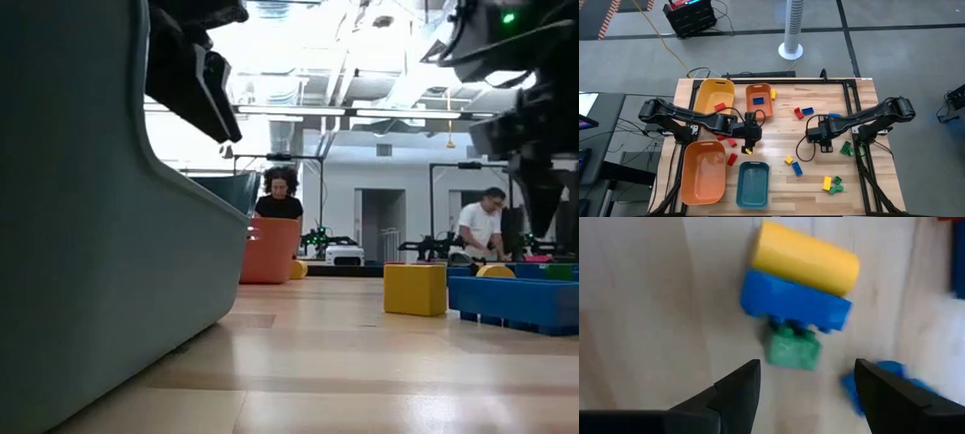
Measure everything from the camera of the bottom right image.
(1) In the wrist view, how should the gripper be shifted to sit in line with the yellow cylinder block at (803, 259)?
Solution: Left by 1 mm, up by 54 mm.
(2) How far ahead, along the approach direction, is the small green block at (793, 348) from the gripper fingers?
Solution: 41 mm.
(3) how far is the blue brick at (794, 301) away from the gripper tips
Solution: 40 mm.
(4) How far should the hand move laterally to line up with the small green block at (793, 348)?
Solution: Left by 6 mm.
